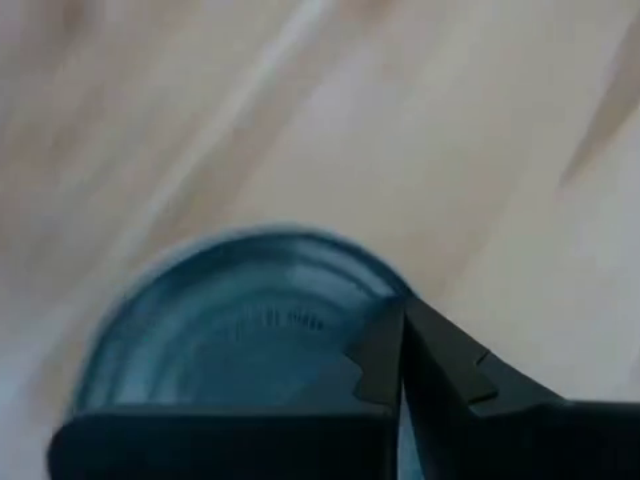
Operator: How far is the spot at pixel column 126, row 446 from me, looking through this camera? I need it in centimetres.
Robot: About 4 centimetres.
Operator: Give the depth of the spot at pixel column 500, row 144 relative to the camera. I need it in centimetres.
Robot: About 14 centimetres.
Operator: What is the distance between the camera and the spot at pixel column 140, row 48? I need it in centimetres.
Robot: About 12 centimetres.
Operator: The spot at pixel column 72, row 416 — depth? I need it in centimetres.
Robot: About 12 centimetres.
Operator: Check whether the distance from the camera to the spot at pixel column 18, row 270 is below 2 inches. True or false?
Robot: False.
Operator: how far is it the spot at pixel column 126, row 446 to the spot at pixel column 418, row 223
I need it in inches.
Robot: About 4 inches.
